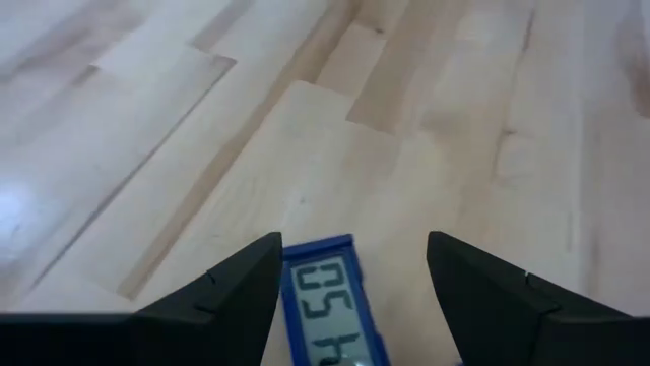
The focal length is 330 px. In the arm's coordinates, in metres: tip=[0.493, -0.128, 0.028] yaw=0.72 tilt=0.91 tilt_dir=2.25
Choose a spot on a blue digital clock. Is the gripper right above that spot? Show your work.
Blue digital clock: at (330, 325)
Going straight down, the gripper lands at: (349, 272)
Offset right in the image ≈ -0.007 m
Offset up in the image ≈ -0.020 m
Image right, in the arm's axes = (cos(yaw), sin(yaw)) = (cos(0.72), sin(0.72)) = (0.752, 0.659)
Image up, in the arm's axes = (-sin(yaw), cos(yaw)) = (-0.659, 0.752)
Move = offset right × image right + offset up × image up = -0.007 × (0.752, 0.659) + (-0.020) × (-0.659, 0.752) = (0.008, -0.020) m
New position = tip + move = (0.493, -0.128) + (0.008, -0.020) = (0.501, -0.148) m
Length of the move = √(0.008² + (-0.020)²) = 0.022 m
Lined up (within 0.02 m)? 0.022 ≥ 0.02, so no
